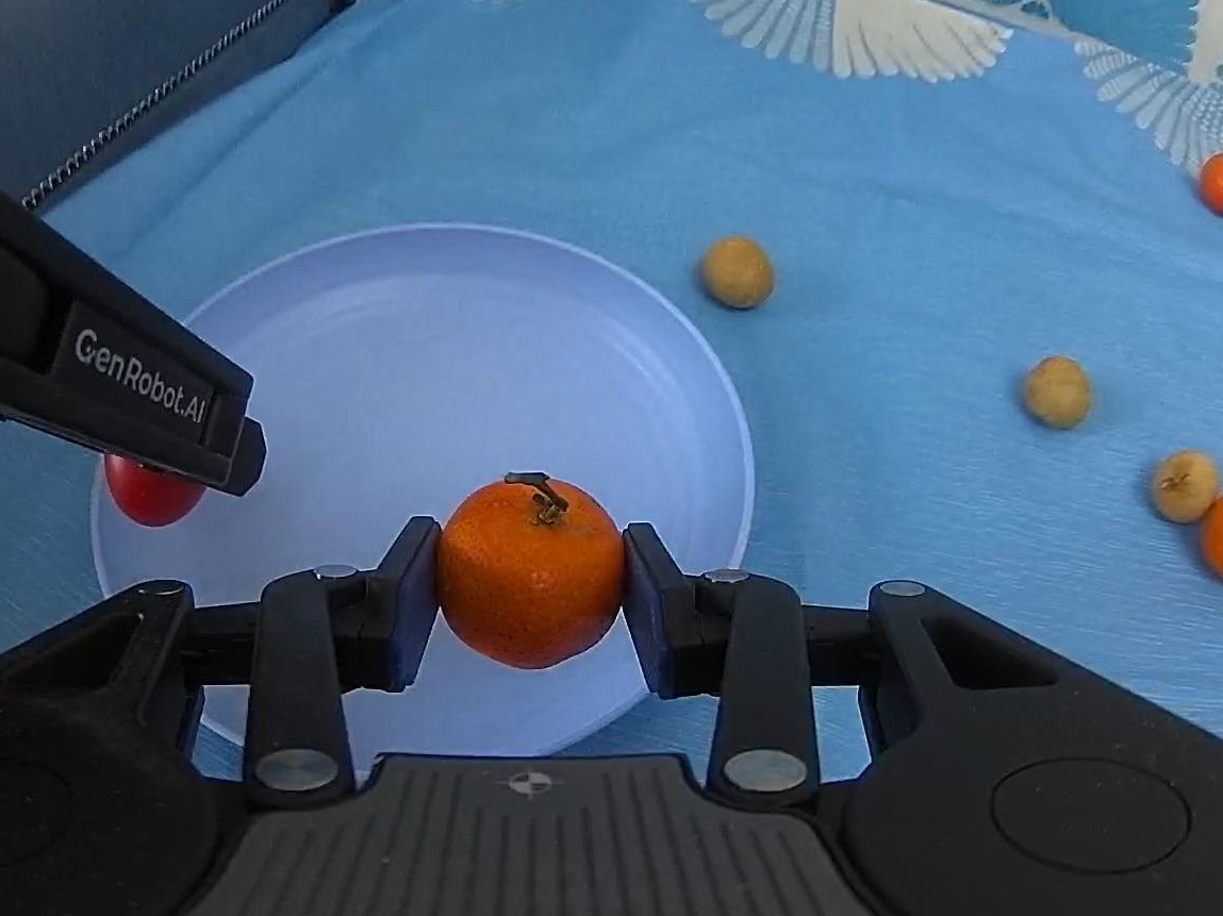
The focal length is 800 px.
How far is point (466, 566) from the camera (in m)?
0.122
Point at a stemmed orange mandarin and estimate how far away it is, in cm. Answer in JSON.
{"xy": [530, 573], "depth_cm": 11.8}
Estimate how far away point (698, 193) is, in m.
0.338
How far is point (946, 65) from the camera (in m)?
0.411
